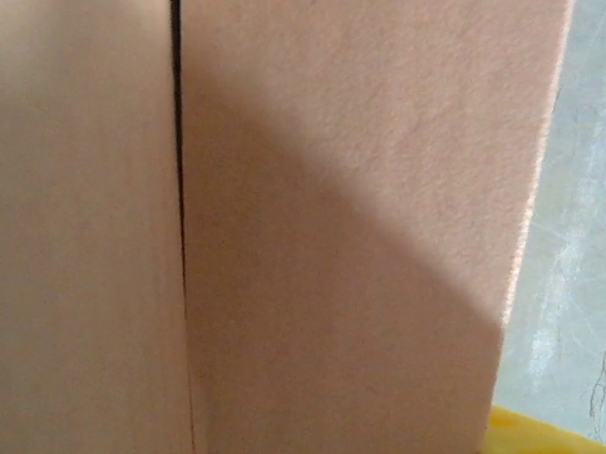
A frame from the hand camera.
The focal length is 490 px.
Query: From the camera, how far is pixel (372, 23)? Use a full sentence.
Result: In this image, the depth of pixel (372, 23) is roughly 51 millimetres.
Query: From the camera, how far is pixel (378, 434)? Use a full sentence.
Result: In this image, the depth of pixel (378, 434) is roughly 63 millimetres.
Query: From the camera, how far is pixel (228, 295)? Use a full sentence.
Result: In this image, the depth of pixel (228, 295) is roughly 61 millimetres.
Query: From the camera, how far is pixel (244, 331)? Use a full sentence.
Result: In this image, the depth of pixel (244, 331) is roughly 62 millimetres.
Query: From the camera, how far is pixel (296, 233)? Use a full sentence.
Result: In this image, the depth of pixel (296, 233) is roughly 58 millimetres.
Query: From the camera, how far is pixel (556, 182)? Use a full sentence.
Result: In this image, the depth of pixel (556, 182) is roughly 152 millimetres.
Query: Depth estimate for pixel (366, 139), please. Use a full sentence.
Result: Along the camera's viewing axis, pixel (366, 139) is 55 millimetres out.
